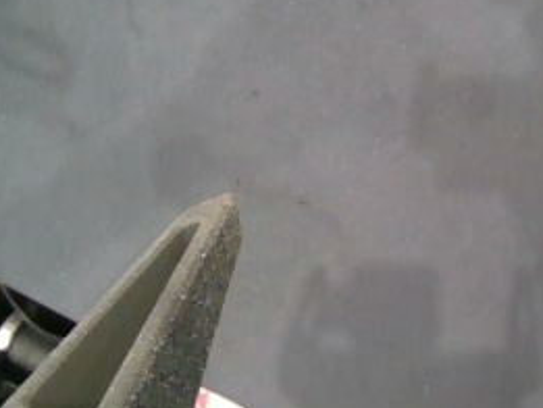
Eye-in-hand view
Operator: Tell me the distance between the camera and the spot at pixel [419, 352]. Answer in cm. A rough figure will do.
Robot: 33 cm.
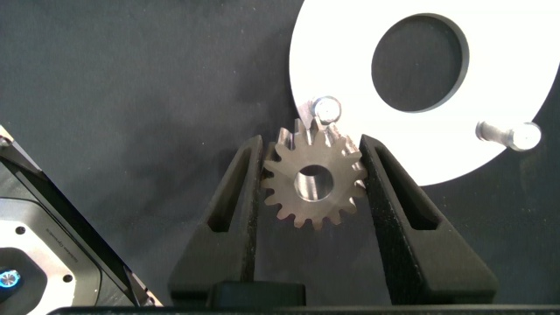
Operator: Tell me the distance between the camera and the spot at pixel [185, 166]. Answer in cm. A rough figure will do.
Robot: 19 cm.
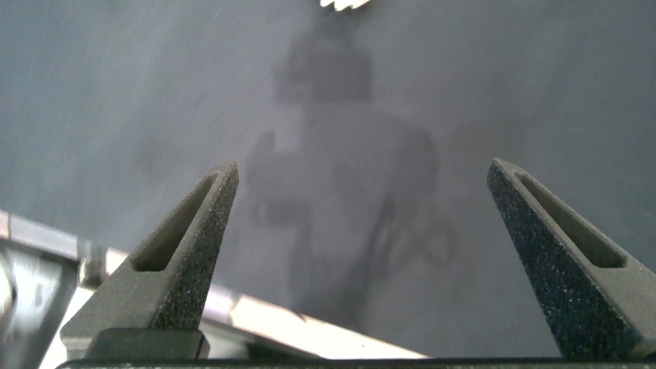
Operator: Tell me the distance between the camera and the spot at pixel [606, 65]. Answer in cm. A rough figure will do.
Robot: 21 cm.
